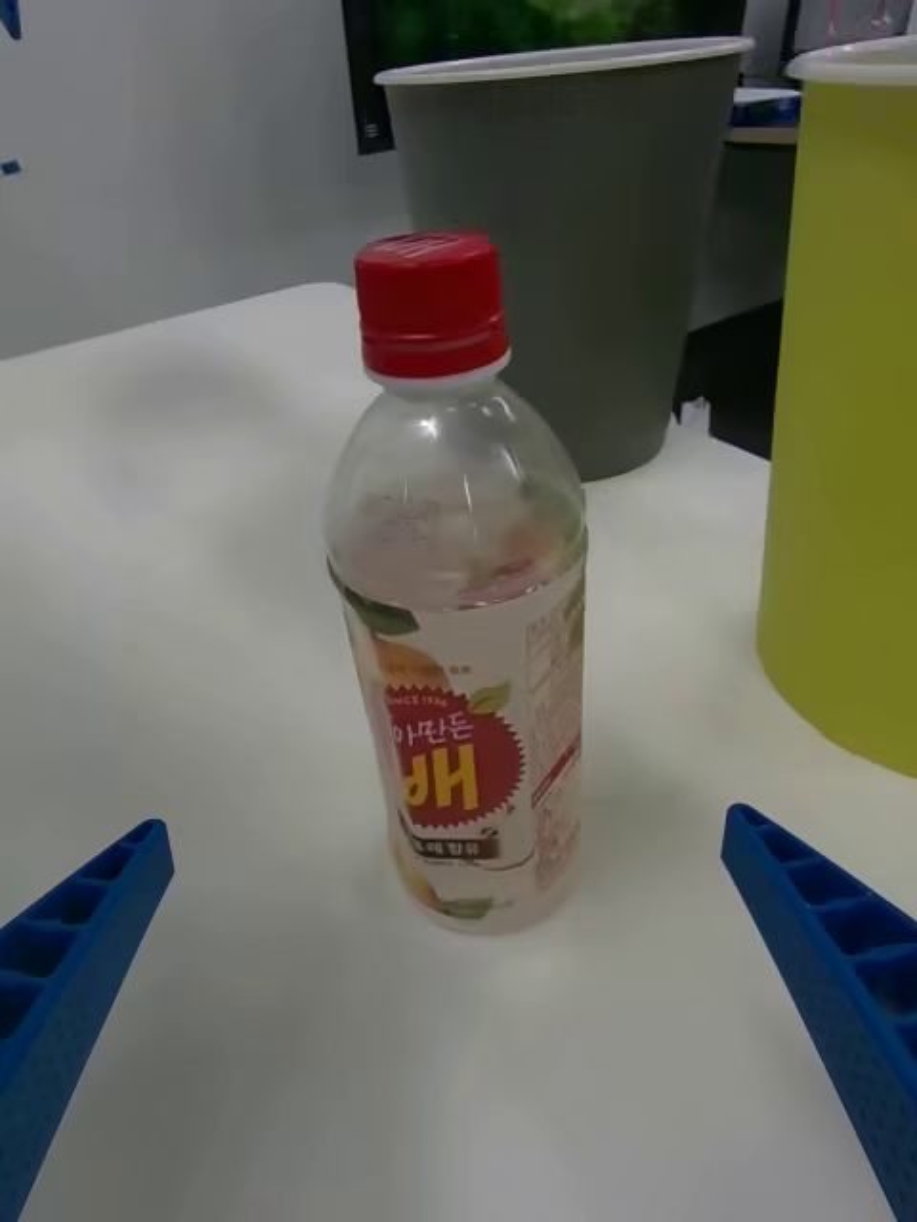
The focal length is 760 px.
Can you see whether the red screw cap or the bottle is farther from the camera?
the bottle

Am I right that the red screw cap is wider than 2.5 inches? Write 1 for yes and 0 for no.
0

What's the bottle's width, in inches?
2.4 inches

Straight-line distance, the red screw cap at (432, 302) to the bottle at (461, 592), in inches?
2.4 inches

